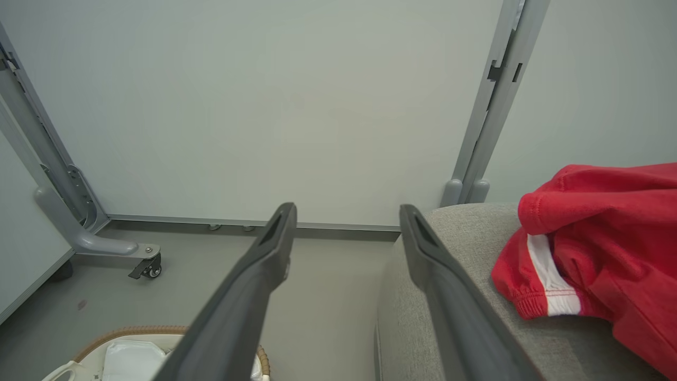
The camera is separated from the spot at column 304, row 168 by 626 millimeters.
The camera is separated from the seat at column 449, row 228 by 334 millimeters.
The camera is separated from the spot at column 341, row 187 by 655 millimeters.
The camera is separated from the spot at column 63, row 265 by 620 millimeters.
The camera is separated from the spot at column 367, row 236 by 791 millimeters.
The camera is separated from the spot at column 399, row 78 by 510 millimeters.
